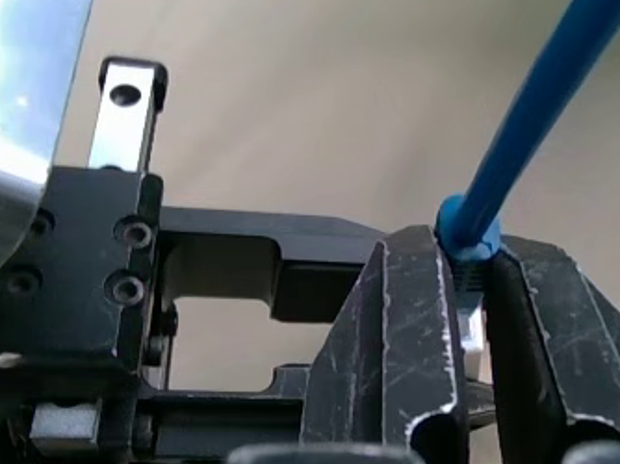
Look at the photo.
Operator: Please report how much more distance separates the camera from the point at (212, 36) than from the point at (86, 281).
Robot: 14.2 cm
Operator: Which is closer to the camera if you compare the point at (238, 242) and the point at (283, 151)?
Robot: The point at (238, 242)
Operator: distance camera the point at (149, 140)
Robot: 15.0 cm
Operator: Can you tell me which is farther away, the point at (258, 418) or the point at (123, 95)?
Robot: The point at (123, 95)
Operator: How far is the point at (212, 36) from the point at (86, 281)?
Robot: 16.1 cm
